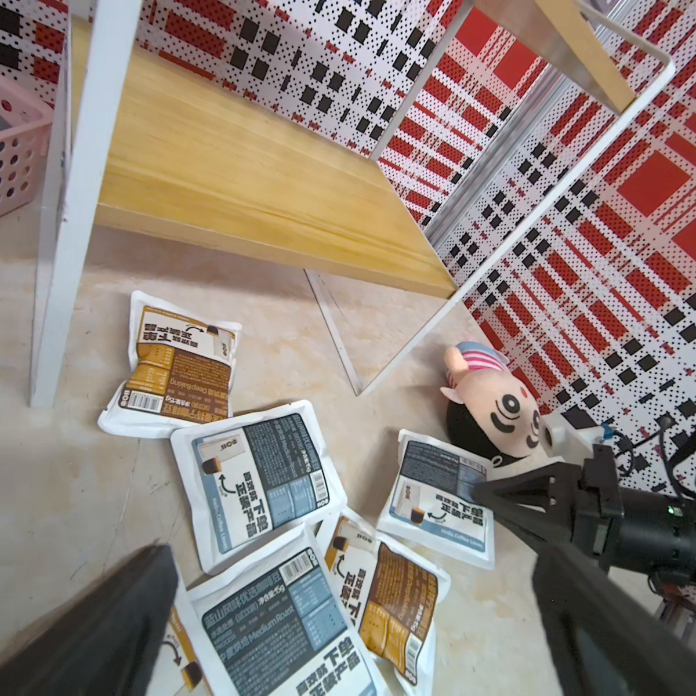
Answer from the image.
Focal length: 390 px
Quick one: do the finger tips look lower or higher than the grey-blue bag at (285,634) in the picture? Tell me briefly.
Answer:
The finger tips are higher in the picture.
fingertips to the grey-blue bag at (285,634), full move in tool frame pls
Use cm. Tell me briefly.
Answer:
You'd move 4 cm left, 18 cm down and 8 cm forward.
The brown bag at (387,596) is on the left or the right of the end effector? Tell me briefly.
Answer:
It's right for the brown bag at (387,596).
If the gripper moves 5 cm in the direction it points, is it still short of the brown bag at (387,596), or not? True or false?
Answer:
true
